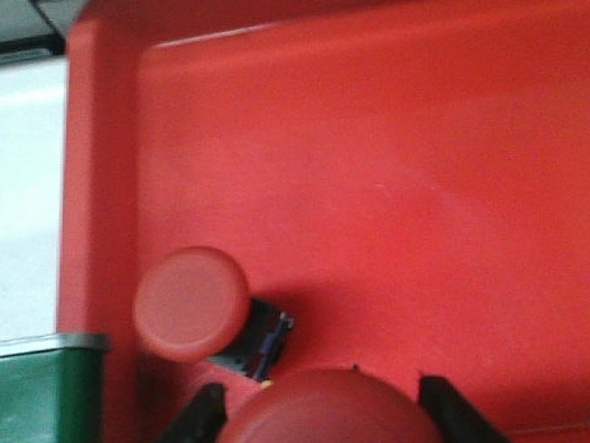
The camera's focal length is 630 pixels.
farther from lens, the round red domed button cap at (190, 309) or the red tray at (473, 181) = The red tray.
